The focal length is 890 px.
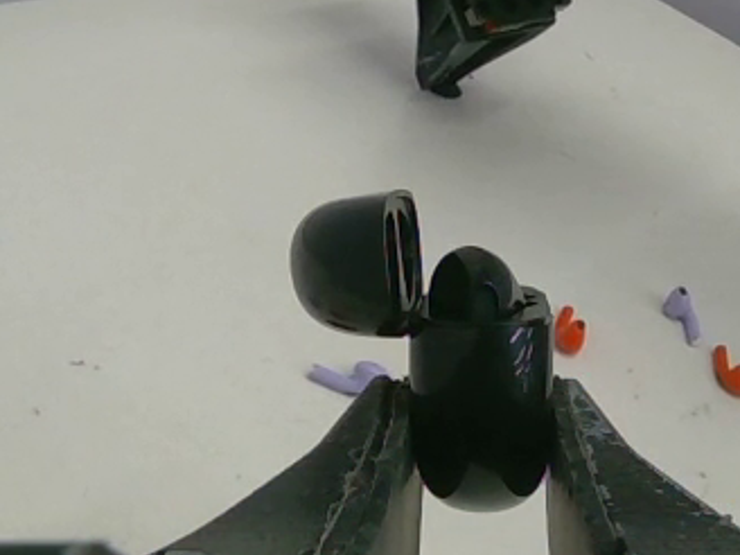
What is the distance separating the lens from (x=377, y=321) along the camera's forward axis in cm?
12.0

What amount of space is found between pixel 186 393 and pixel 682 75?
1.581 feet

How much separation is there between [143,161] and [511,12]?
0.720 ft

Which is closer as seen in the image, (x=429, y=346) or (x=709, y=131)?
(x=429, y=346)

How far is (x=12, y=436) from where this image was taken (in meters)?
0.340

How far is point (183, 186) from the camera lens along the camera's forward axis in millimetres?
466

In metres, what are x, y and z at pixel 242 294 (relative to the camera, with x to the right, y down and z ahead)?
(-0.057, 0.008, 0.413)

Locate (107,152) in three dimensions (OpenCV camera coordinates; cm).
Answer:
(-13.3, -6.4, 47.6)

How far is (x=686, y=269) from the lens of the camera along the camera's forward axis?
0.481 meters

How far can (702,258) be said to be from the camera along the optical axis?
491 mm

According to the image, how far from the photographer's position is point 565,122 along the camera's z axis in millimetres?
581

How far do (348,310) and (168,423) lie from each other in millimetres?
250

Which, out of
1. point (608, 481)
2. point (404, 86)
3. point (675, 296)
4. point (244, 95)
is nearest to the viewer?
point (608, 481)

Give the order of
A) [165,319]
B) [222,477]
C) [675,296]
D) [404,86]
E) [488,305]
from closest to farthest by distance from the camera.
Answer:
[488,305] → [222,477] → [165,319] → [675,296] → [404,86]

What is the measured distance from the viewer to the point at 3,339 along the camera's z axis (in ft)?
1.228

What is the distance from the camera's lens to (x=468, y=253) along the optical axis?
121mm

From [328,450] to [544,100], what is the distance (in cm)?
52.3

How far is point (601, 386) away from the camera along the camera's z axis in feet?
1.320

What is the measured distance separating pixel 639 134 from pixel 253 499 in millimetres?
545

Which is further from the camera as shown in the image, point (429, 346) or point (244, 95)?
point (244, 95)

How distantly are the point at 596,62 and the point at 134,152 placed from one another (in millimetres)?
356

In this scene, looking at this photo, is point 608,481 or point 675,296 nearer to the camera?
point 608,481

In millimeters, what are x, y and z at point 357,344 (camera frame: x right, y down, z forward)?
(-5, 30, 400)
